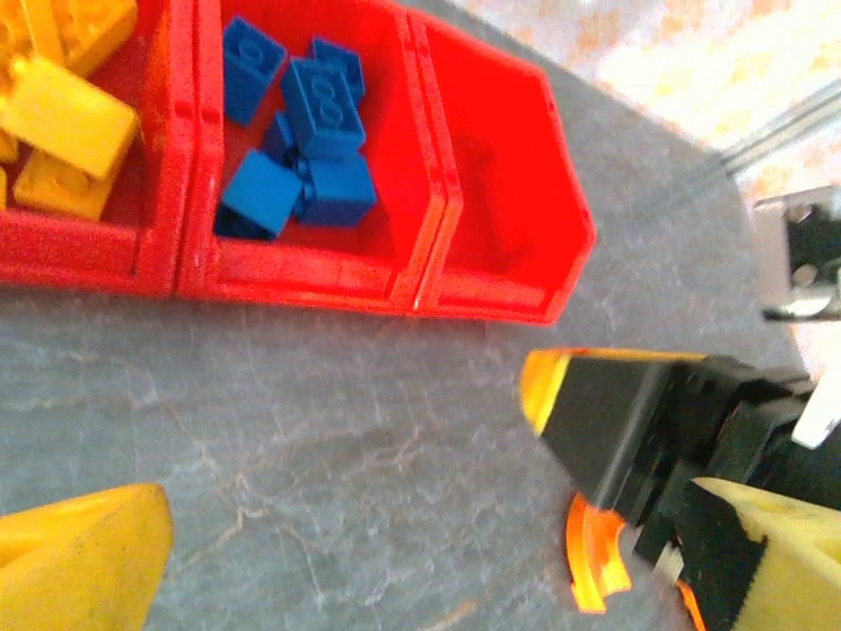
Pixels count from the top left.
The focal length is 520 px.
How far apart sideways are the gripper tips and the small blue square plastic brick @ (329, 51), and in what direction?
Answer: left by 57 mm
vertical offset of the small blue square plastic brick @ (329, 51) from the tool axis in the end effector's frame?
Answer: up by 81 mm
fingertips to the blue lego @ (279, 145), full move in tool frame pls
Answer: left by 79 mm, then up by 33 mm, then forward by 226 mm
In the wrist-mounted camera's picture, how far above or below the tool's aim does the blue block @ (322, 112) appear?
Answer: up by 50 mm
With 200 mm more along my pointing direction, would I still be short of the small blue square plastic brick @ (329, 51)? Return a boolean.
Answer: true
